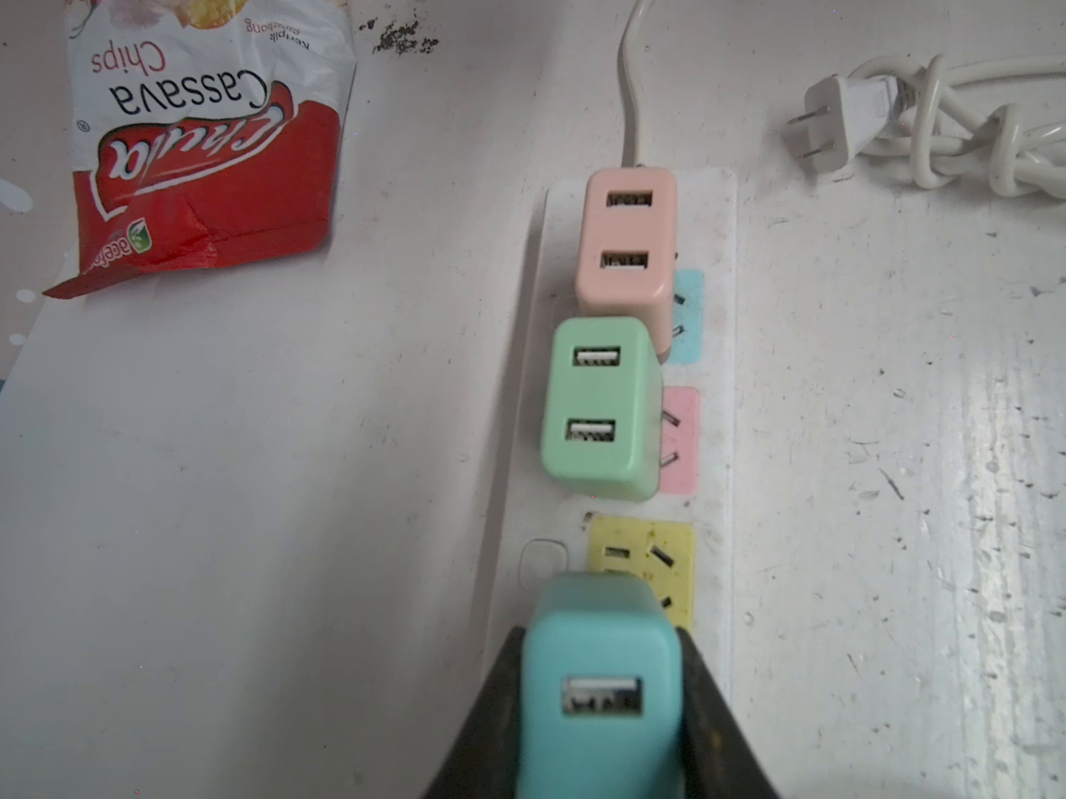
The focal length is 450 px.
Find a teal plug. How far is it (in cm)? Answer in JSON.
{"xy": [602, 645], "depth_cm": 7.0}
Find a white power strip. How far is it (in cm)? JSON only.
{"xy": [549, 515], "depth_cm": 15.4}
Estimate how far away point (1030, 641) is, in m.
0.140
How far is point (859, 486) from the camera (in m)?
0.161
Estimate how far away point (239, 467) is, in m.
0.226
